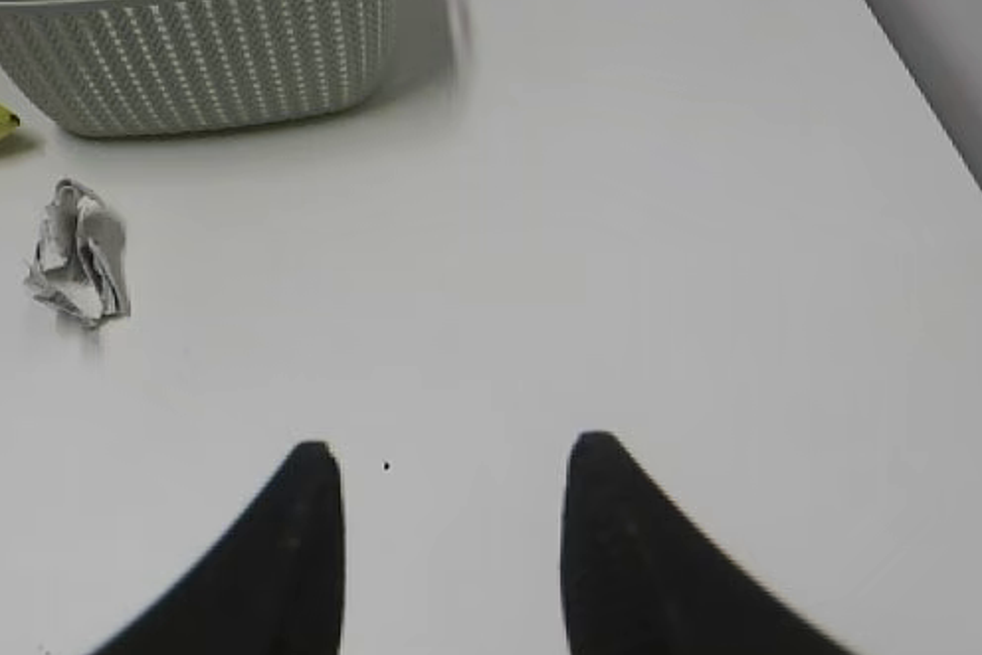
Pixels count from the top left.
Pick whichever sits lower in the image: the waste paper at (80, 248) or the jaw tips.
The jaw tips
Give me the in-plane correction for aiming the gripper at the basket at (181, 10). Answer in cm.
Left 11.1cm and up 1.7cm
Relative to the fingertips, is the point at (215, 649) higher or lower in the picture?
Lower
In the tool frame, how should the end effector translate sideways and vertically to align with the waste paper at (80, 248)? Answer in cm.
Left 16.0cm and down 7.9cm
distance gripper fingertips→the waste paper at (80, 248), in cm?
35.6cm
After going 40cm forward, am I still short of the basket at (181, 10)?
Nope
